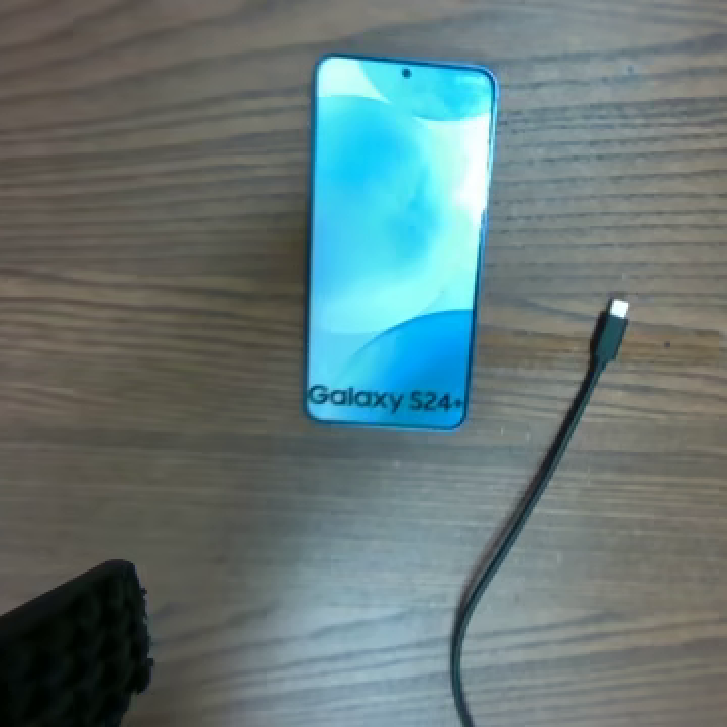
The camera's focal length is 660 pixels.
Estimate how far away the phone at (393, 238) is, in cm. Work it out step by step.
Actual span ≈ 15.4 cm
Endpoints: (379, 424), (408, 62)
Span in the image = sqrt((408 - 379)^2 + (424 - 62)^2) = 363 px
Distance = focal length * actual span / span in the image = 660 * 15.4 / 363 = 28.0 cm
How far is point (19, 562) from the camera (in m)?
0.31
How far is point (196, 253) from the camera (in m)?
0.28
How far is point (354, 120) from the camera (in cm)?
26.7
